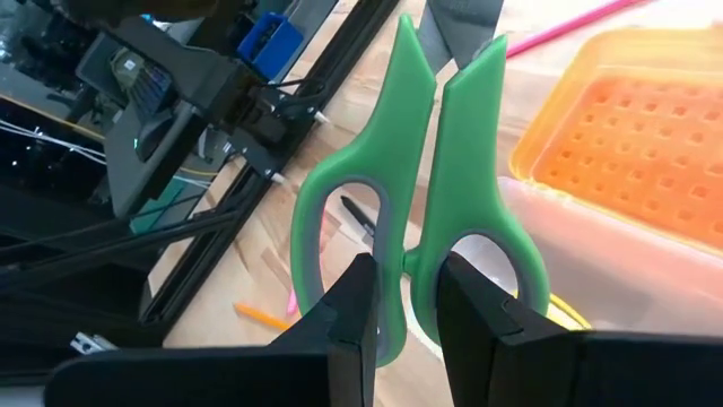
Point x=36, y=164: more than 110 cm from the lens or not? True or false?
true
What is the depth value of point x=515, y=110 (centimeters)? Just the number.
33.1
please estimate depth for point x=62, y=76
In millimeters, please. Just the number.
2719
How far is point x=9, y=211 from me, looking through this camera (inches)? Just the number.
81.0
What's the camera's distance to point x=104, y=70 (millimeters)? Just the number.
2612
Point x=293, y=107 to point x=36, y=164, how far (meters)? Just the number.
3.187
